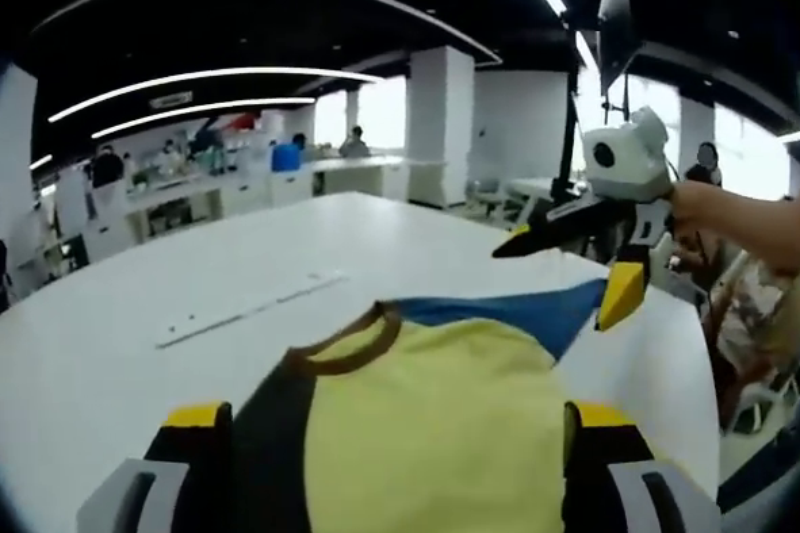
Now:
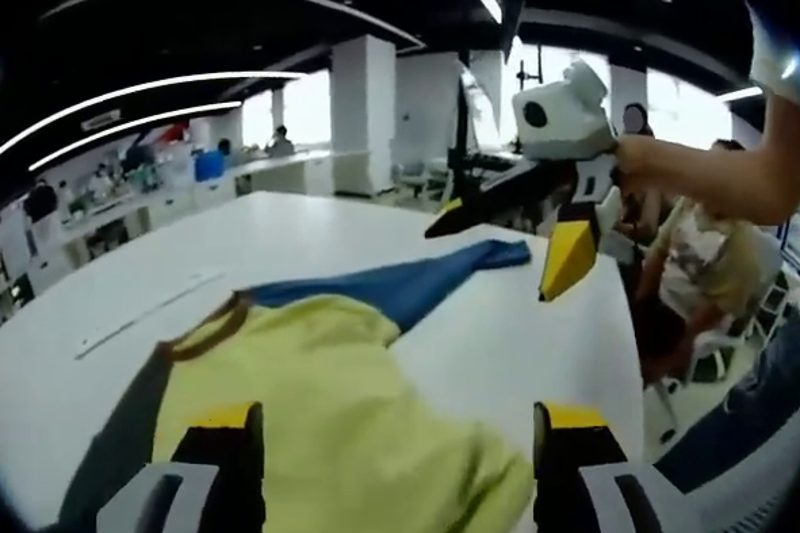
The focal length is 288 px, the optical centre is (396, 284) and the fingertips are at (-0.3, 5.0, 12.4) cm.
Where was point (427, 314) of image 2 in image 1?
[568, 346]
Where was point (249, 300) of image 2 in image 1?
[397, 315]
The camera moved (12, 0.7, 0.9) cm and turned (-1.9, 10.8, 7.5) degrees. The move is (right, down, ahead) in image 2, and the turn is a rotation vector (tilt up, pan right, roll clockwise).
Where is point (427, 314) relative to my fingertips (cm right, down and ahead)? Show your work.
Match in image 1: (568, 346)
Lens distortion: too large to triangulate
Depth: about 31.1 cm
Right of the camera = (x - centre x) * depth / focal length = (427 - 396) * 31.1 / 288 = 3.3 cm
Down from the camera = (y - centre y) * depth / focal length = (314 - 284) * 31.1 / 288 = 3.2 cm
Offset = (right, down, depth) - fingertips = (3.3, 3.2, 31.1) - (-0.3, 5.0, 12.4) = (3.6, -1.8, 18.7) cm
Between the fingers? no
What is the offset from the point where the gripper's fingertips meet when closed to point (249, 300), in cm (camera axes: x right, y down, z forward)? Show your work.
Match in image 1: (397, 315)
Lens distortion: too large to triangulate
Depth: about 31.6 cm
Right of the camera: about -17.8 cm
Down from the camera: about 2.0 cm
Offset = (right, down, depth) - fingertips = (-17.8, 2.0, 31.6) - (-0.3, 5.0, 12.4) = (-17.5, -3.0, 19.2) cm
Between the fingers? no
